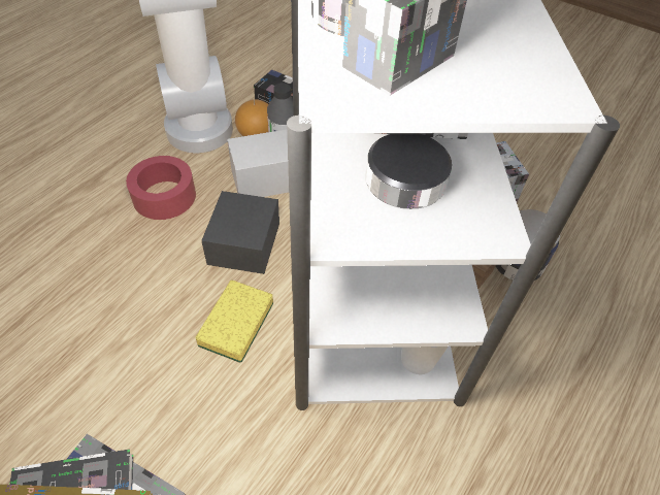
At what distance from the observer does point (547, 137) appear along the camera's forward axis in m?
1.153

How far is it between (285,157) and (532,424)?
573 millimetres

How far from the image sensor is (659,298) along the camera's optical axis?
35.96 inches

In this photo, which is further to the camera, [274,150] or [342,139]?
[274,150]

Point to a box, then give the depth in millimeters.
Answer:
[241, 232], 885 millimeters

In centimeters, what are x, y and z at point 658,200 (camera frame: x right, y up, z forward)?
(61.2, 8.8, 105.2)

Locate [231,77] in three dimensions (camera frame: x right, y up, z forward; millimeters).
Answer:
(-219, 377, 1244)

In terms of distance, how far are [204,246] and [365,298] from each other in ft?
1.037

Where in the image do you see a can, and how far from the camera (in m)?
(407, 170), 0.550 m

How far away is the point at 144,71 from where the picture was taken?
4.092 feet

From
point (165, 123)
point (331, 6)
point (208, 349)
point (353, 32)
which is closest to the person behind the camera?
point (353, 32)

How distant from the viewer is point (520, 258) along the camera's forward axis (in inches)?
20.94

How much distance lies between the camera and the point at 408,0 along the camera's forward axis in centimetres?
37.2

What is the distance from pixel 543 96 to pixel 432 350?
39.2 cm

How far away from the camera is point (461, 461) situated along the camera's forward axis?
2.426 ft

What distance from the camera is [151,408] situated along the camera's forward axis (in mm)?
768

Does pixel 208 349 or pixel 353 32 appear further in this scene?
pixel 208 349

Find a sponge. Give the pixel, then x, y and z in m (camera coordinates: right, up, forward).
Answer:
(235, 321), at (-0.140, -0.109, 0.829)

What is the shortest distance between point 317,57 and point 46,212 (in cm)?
72.9

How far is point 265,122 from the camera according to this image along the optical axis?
3.501ft
